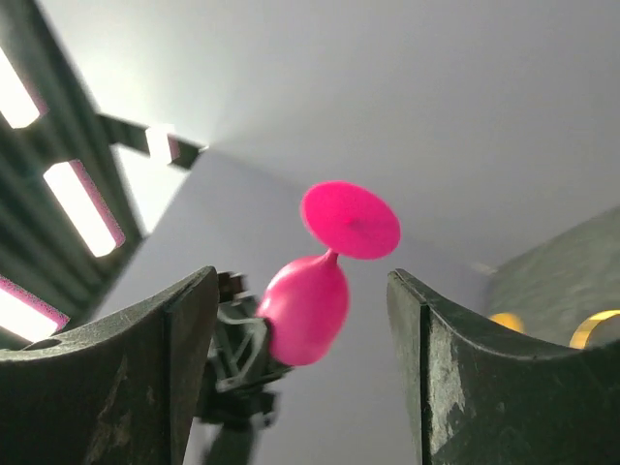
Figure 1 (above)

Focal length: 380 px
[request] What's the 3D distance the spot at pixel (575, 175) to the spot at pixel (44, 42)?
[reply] 6.9ft or so.
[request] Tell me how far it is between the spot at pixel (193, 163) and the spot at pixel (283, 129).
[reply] It's about 1.0ft.
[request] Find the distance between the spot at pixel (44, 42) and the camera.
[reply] About 5.6ft.
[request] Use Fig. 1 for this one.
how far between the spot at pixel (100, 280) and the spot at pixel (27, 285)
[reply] I get 2.4ft.
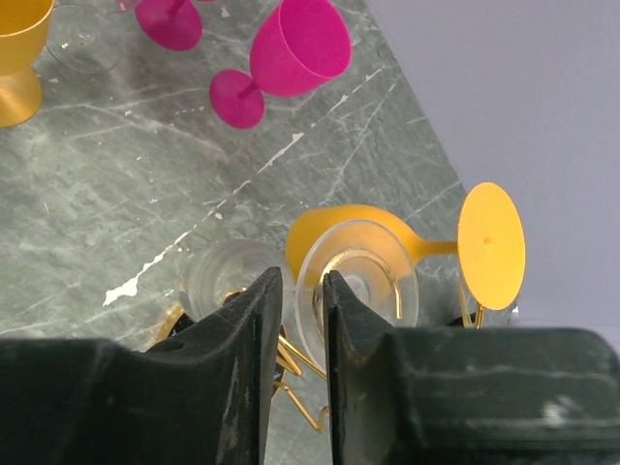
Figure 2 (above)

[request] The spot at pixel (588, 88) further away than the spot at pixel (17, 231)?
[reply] yes
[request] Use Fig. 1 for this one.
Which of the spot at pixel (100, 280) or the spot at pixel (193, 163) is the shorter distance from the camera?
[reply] The spot at pixel (193, 163) sits closer.
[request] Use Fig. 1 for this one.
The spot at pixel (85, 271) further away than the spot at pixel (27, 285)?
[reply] yes
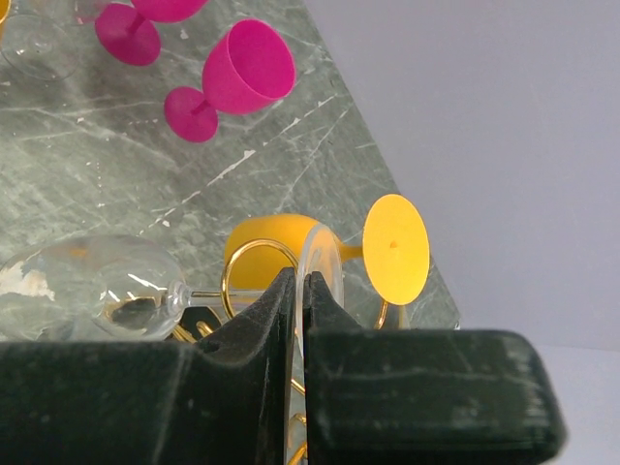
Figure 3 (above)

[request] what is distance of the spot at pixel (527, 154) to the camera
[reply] 2.0ft, roughly.
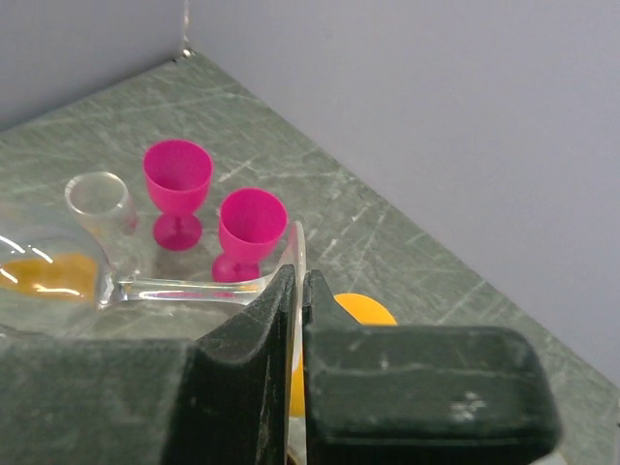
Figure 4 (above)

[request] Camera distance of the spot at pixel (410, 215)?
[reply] 2.5ft or so.
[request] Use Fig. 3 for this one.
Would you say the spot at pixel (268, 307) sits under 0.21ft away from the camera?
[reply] no
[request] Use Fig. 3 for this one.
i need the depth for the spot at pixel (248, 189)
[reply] About 1.8ft from the camera.
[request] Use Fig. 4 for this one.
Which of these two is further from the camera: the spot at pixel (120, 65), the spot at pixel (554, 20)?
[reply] The more distant is the spot at pixel (120, 65).
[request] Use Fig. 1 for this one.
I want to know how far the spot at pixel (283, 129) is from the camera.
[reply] Maybe 2.9ft.
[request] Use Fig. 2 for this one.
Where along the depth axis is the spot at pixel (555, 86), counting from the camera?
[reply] 1.8ft from the camera.
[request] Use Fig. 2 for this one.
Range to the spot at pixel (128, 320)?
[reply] Looks like 1.2ft.
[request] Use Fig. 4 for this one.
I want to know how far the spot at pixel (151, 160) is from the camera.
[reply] The spot at pixel (151, 160) sits about 1.6ft away.
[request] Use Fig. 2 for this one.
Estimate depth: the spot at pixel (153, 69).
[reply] Close to 1.4ft.
